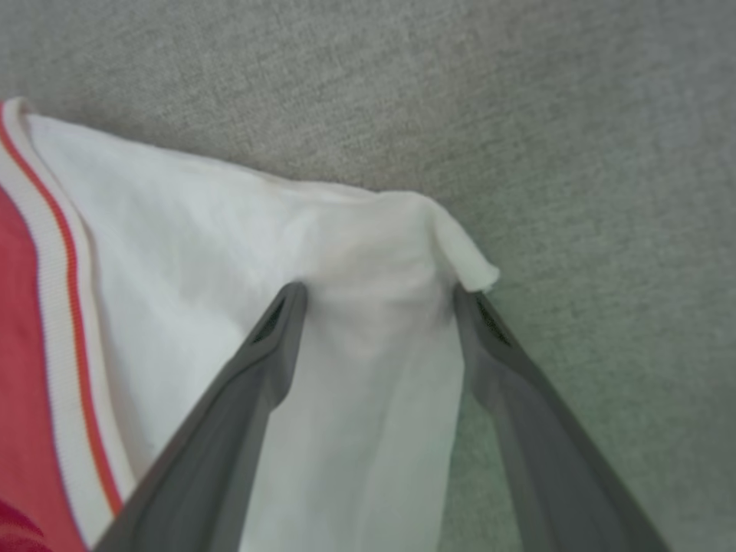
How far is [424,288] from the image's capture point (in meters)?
0.10

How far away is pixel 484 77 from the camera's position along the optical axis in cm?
8.8

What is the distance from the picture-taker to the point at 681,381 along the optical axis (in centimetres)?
9.1

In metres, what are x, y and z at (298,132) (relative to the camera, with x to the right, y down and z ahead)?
(-0.018, -0.037, 0.096)

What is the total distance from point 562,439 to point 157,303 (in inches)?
4.01

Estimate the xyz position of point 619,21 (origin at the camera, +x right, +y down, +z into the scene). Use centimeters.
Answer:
(5.8, -5.9, 8.3)

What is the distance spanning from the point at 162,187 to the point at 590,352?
11.9 centimetres

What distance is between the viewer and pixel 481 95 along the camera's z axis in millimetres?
89

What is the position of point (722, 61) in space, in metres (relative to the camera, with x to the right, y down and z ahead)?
(0.082, -0.050, 0.080)

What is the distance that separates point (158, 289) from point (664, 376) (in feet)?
0.44

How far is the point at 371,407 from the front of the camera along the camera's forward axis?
0.10 m

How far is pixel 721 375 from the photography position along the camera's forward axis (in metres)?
0.09

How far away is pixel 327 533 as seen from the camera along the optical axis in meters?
0.11

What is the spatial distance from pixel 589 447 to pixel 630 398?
0.144ft

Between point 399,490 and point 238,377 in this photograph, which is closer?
point 238,377

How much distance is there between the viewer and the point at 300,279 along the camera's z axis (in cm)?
10.0

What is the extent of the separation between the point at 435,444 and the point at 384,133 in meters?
0.08

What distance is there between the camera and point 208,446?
64 millimetres

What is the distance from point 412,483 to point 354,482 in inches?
0.63

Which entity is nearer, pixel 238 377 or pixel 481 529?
pixel 238 377
